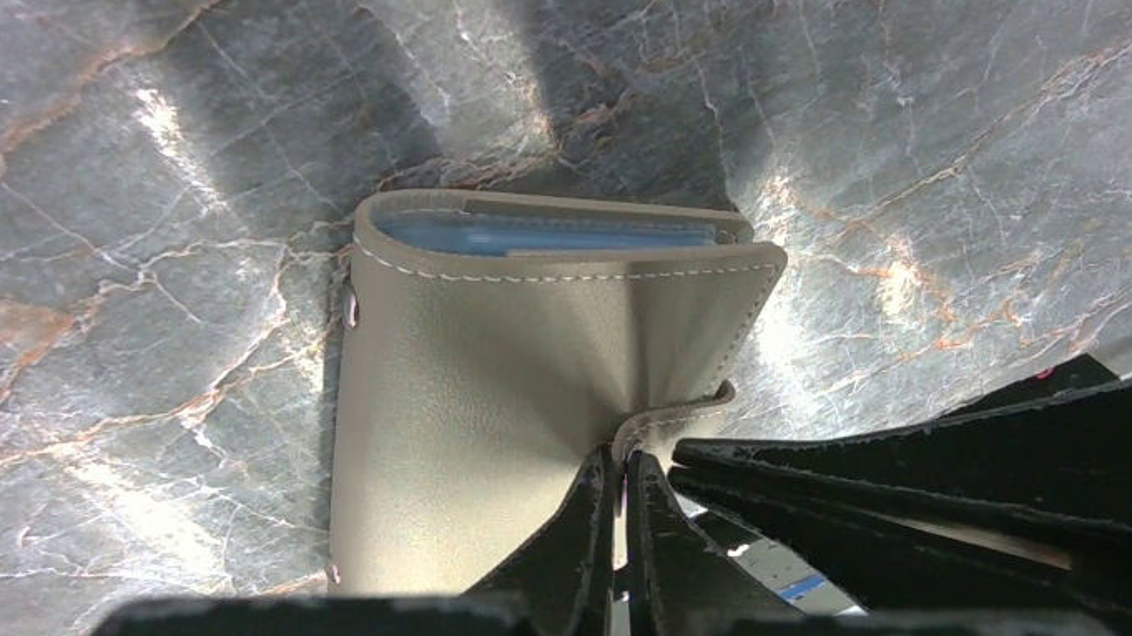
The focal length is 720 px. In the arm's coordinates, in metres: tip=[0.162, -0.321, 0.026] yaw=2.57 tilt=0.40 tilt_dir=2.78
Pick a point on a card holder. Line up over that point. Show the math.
Card holder: pixel (481, 396)
Spot straight below the gripper: (586, 400)
Error right in the picture ≈ -0.024 m
Error up in the picture ≈ 0.031 m
Picture right, in the arm's axes = (cos(yaw), sin(yaw)) = (cos(2.57), sin(2.57)) = (-0.841, 0.541)
Picture up, in the arm's axes = (-sin(yaw), cos(yaw)) = (-0.541, -0.841)
Move = error right × picture right + error up × picture up = -0.024 × (-0.841, 0.541) + 0.031 × (-0.541, -0.841) = (0.003, -0.039) m
Target = tip + move = (0.162, -0.321) + (0.003, -0.039) = (0.165, -0.360) m
Distance to move = √(0.003² + (-0.039)²) = 0.039 m
Already lined up (within 0.02 m)? 0.039 ≥ 0.02, so no
